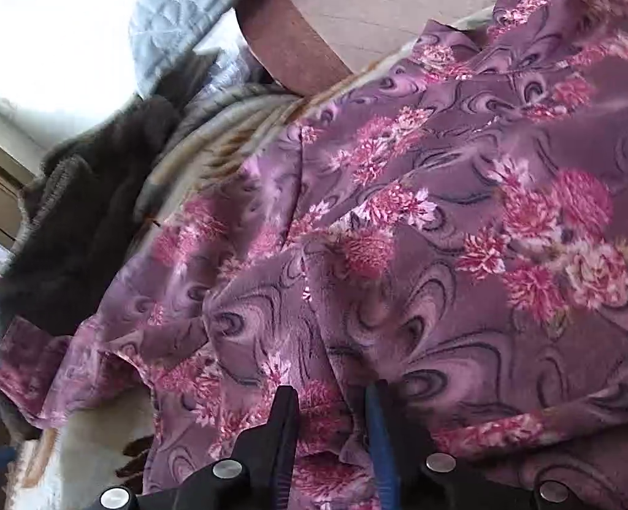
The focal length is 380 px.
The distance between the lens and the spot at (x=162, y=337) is 18.0 centimeters.
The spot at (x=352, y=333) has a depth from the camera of 11.9 centimeters.
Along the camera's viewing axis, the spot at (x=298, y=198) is 21.2 centimeters out.
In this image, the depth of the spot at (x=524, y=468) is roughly 6.6 centimeters.
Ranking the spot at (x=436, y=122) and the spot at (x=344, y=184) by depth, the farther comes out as the spot at (x=344, y=184).
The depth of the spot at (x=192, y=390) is 15.6 centimeters.
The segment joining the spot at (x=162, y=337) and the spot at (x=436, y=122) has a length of 17.2 centimeters.
